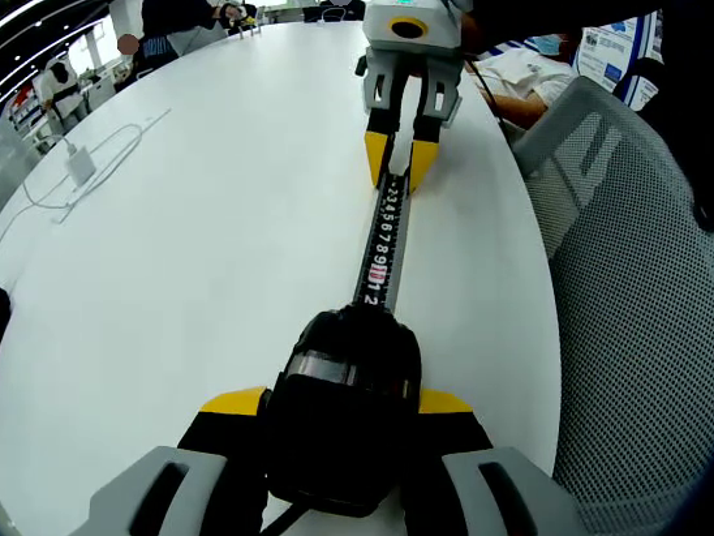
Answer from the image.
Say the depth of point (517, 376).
15.6 centimetres.
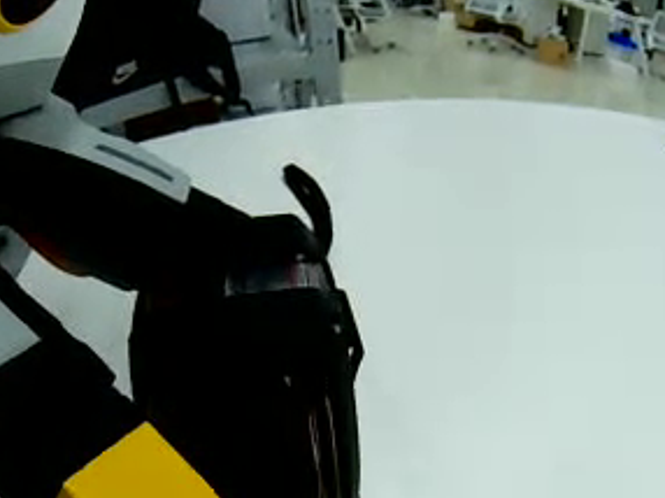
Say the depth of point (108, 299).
24.5 centimetres.
